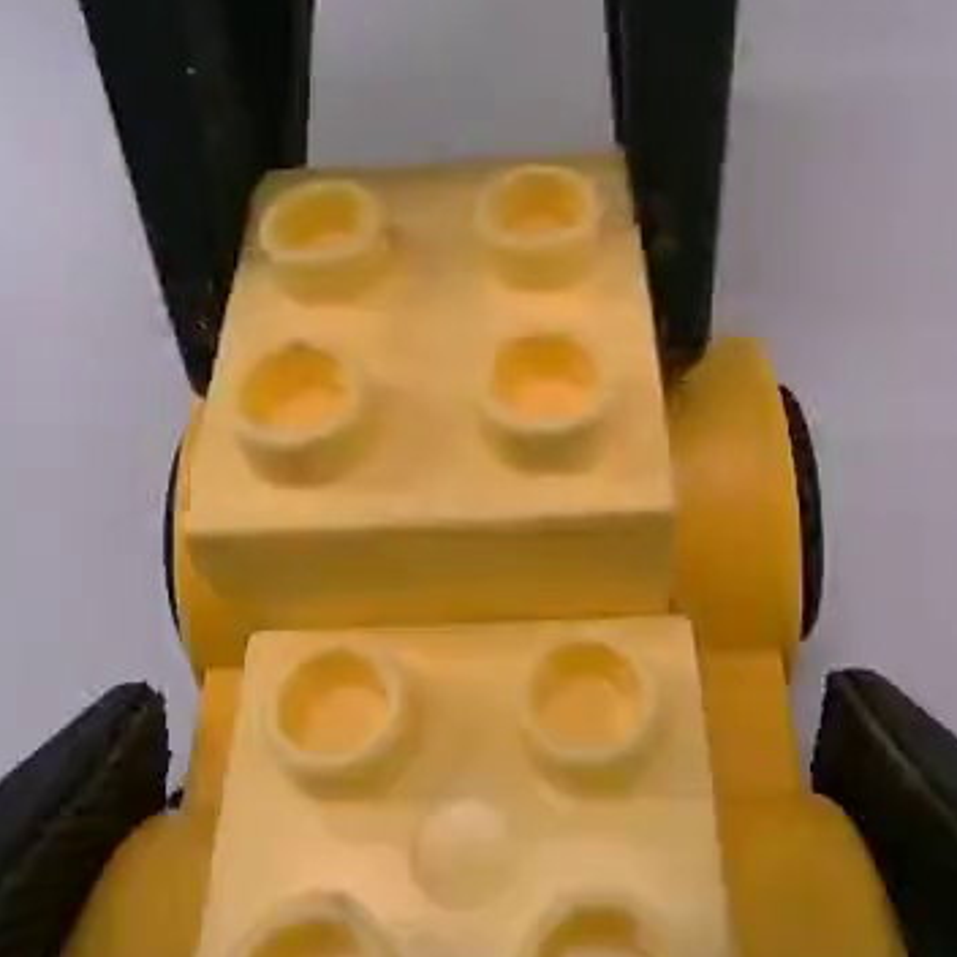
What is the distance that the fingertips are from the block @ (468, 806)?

I estimate 2.8 cm.

